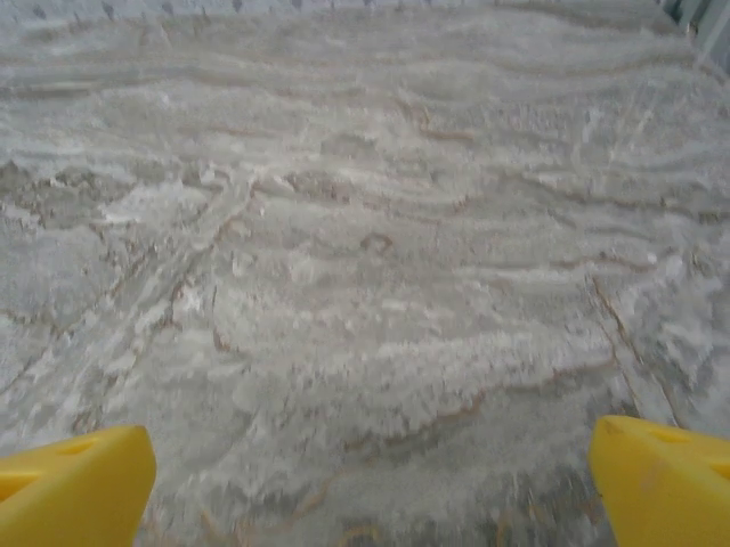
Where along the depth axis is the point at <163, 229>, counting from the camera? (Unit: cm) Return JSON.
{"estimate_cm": 22.0}
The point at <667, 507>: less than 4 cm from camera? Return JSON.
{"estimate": false}
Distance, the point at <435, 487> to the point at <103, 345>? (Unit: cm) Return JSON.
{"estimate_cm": 14.1}
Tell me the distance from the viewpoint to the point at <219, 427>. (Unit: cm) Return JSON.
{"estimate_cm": 15.9}
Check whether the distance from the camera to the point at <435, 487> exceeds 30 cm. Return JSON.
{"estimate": false}
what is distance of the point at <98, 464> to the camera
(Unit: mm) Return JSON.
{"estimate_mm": 77}
